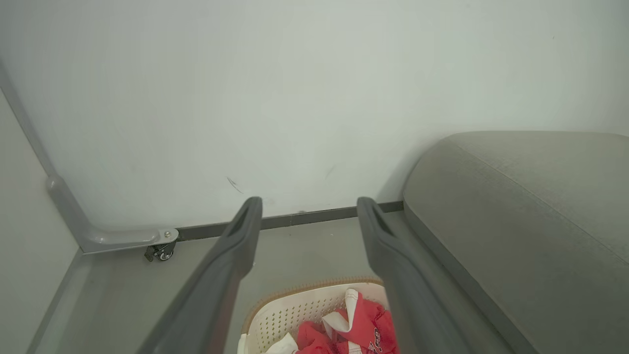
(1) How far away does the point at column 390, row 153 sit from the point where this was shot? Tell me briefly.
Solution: It's 698 mm away.
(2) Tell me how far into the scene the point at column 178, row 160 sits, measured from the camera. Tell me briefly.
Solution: The camera is 529 mm from the point at column 178, row 160.
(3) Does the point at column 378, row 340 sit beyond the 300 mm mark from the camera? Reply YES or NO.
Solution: YES
